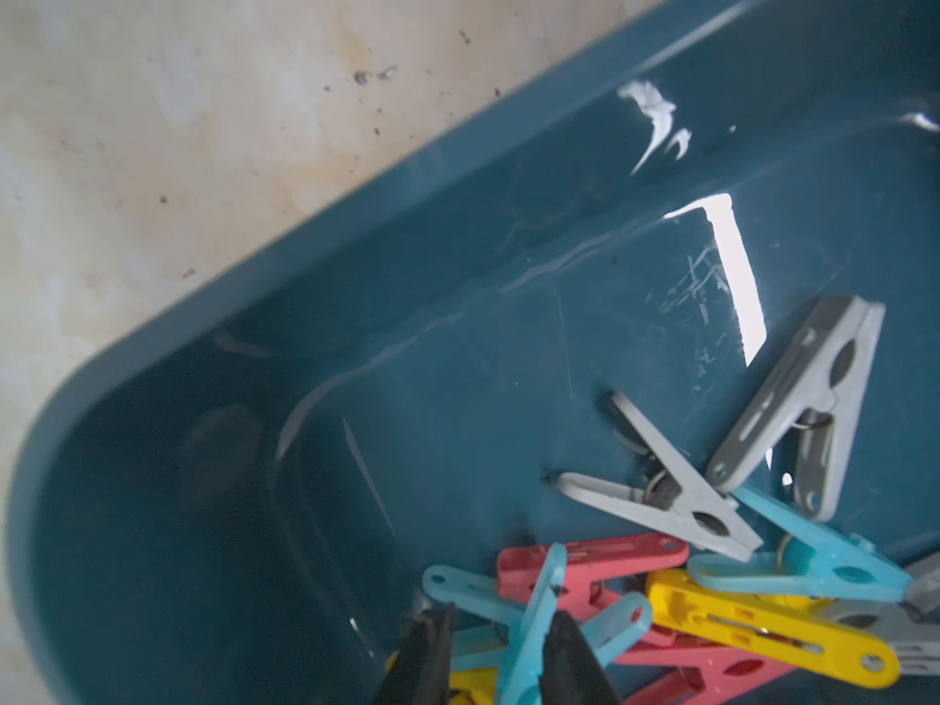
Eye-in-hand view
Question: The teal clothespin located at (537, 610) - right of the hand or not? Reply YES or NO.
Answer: YES.

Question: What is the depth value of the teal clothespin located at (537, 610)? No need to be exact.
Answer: Maybe 10 cm.

